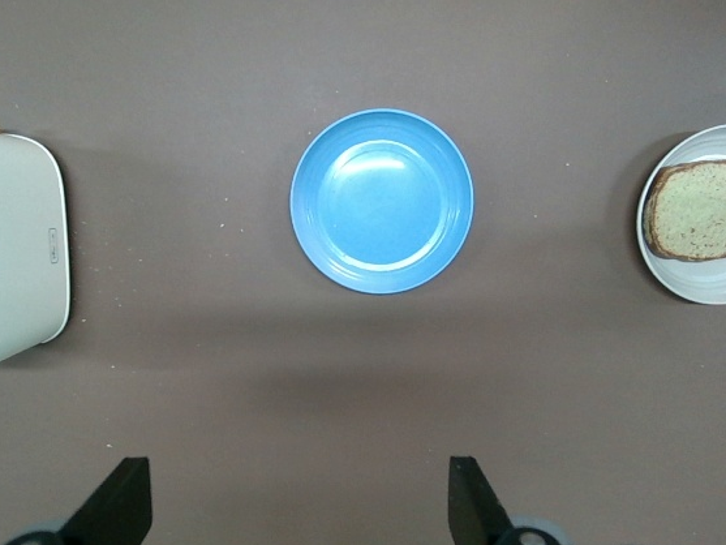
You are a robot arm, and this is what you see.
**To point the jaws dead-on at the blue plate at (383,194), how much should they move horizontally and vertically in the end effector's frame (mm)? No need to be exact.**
right 65 mm and up 116 mm

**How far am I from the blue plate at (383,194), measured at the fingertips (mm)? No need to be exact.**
434 mm

